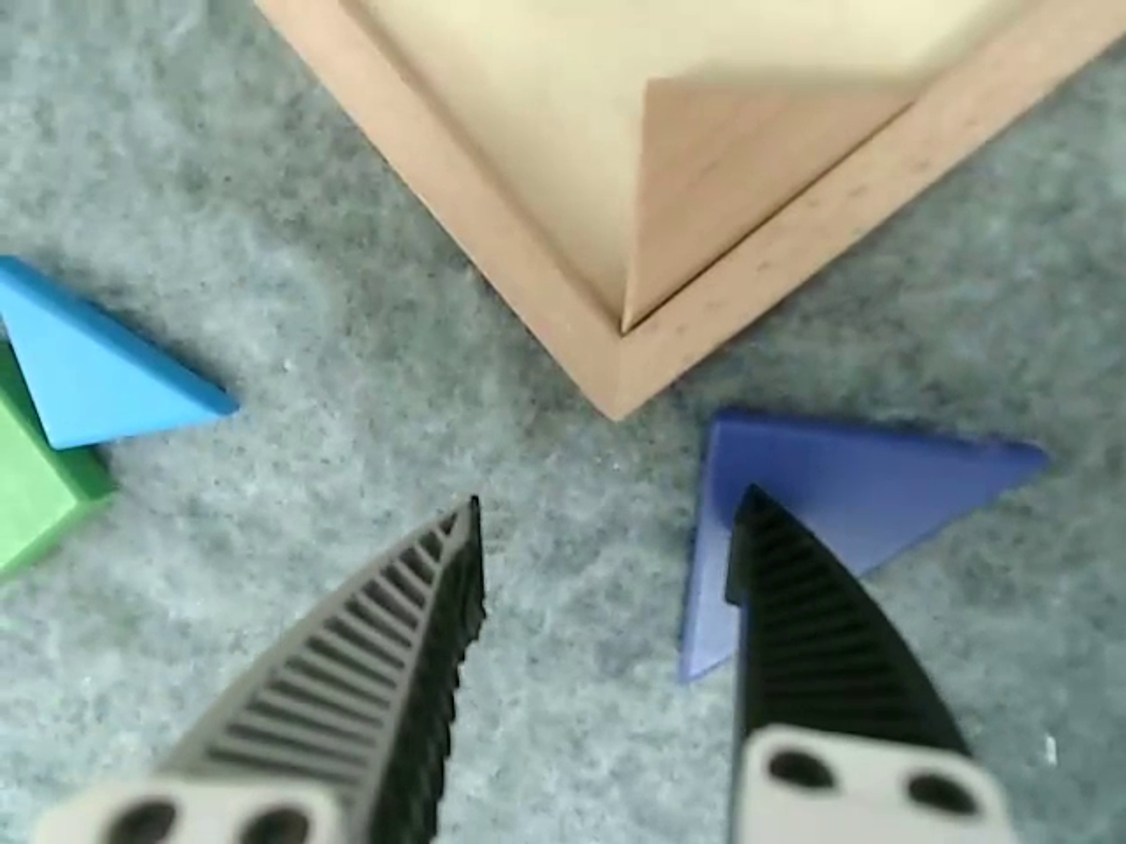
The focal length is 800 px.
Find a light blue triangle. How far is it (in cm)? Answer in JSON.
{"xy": [88, 361], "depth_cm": 12.6}
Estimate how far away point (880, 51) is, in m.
0.10
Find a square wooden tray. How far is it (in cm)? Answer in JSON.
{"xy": [530, 283], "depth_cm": 11.0}
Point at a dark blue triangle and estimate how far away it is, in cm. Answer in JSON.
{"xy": [862, 494], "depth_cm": 11.9}
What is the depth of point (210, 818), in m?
0.07
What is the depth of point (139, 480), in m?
0.14
